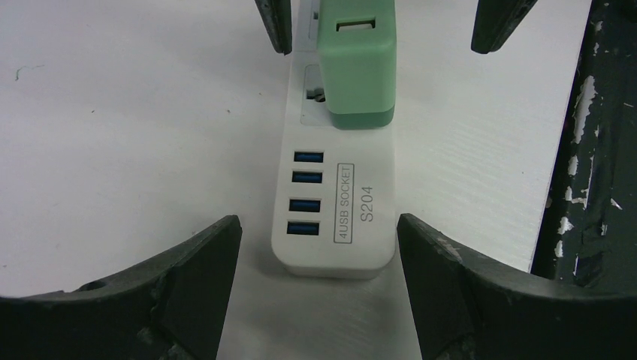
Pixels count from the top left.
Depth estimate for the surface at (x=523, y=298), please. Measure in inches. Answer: About 2.3in
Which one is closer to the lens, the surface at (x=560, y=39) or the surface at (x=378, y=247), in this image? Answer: The surface at (x=378, y=247)
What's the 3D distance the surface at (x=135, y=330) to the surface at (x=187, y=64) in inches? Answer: About 6.8in
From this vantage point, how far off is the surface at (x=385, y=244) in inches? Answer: About 4.9in
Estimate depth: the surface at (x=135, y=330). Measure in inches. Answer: About 2.5in
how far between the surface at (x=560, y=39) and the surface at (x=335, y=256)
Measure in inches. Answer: About 7.7in
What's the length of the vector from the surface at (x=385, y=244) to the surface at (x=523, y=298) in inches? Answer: About 2.6in
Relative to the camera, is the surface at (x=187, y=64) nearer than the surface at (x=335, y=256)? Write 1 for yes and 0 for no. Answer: 0
